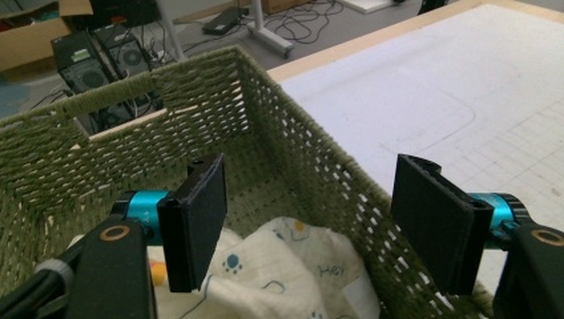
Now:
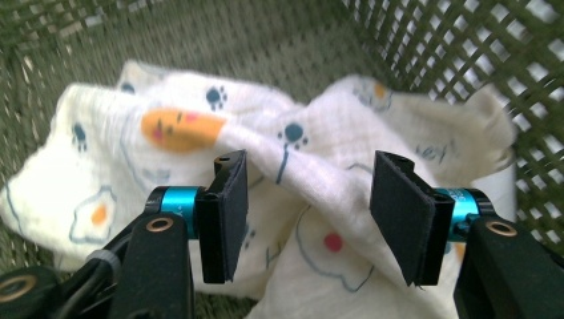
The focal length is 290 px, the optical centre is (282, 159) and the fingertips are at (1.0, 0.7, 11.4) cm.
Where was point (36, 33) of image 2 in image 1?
[62, 200]
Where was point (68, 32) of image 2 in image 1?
[85, 196]
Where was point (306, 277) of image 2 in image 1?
out of view
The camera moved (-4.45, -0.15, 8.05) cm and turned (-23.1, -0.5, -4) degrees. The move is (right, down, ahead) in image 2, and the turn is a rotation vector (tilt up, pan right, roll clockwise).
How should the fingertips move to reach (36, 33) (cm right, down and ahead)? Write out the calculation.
Same point in image 1: (62, 200)
Lens distortion: small
Without the rotation = (62, 200) rotated by (23.1, 0.5, 4) degrees = (60, 65)
Parallax in y = 65 - 33 = 32 px
Pixels from centre = 65 - 159 = -94 px
Depth = (focal length · move down - pixels from centre · move ahead) / parallax = (290 · (-0.15) - (-94) · 8.05) / 32 = (-43.5 - (-756.7)) / 32 = 713.2 / 32 = 22.3 cm
Right of the camera ≈ -19.1 cm
Down from the camera ≈ -9.8 cm
Offset = (right, down, depth) - fingertips = (-19.1, -9.8, 22.3) - (1.0, 0.7, 11.4) = (-20.1, -10.5, 10.9) cm
If I closed now, would that point be between the fingertips? no
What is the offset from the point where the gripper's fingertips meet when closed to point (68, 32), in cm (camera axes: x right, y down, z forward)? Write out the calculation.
Same point in image 1: (85, 196)
Lens distortion: small, but the parallax is too slight for a reliable depth
Depth by eye ≈ 22.6 cm
Right of the camera ≈ -16.9 cm
Down from the camera ≈ -10.0 cm
Offset = (right, down, depth) - fingertips = (-16.9, -10.0, 22.6) - (1.0, 0.7, 11.4) = (-17.9, -10.7, 11.2) cm
If I closed now, would that point be between the fingertips? no
